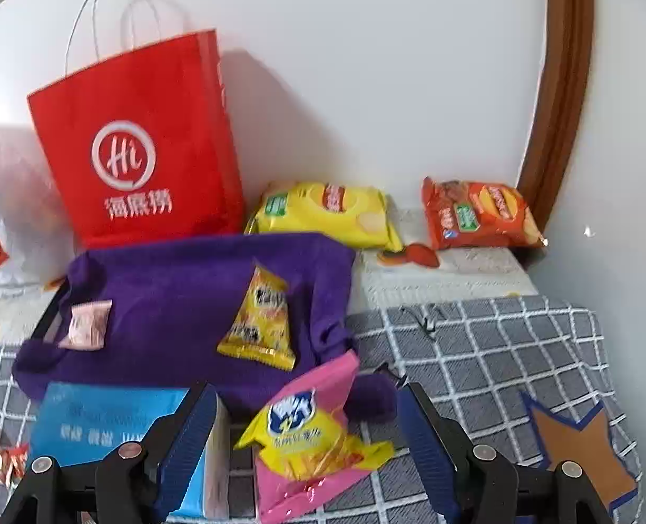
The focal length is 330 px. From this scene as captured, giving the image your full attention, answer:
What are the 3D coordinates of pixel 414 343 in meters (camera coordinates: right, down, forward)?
(0.085, 0.073, 0.283)

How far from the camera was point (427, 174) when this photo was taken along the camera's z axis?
1.536ft

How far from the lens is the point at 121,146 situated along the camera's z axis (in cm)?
28.9

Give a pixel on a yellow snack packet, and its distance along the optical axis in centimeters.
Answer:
(260, 320), 25.9 centimeters

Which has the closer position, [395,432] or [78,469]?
[78,469]

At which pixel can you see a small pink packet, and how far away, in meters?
[86, 325], 0.271 meters

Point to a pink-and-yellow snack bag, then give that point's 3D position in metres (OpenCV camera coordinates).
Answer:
[309, 437], at (-0.007, 0.097, 0.161)

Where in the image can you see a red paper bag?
(138, 140)

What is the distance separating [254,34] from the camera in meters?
0.321

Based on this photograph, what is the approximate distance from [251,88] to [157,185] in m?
0.171

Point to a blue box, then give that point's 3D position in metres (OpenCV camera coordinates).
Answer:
(111, 421), at (-0.138, 0.101, 0.160)

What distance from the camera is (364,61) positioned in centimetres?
35.8

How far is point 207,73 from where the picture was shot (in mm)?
265

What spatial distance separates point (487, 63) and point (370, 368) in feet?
1.422

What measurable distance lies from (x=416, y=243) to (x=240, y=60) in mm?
331

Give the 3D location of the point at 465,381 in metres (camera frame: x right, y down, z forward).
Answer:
(0.127, 0.101, 0.253)

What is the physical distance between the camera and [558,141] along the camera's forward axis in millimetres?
380

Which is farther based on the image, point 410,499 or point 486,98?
point 486,98

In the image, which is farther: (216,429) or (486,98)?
(486,98)

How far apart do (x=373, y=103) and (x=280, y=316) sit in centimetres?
30.9

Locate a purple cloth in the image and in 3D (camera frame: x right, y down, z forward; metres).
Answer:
(175, 303), at (-0.160, 0.042, 0.325)

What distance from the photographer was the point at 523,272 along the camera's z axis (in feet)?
1.281

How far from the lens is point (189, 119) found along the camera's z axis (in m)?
0.281
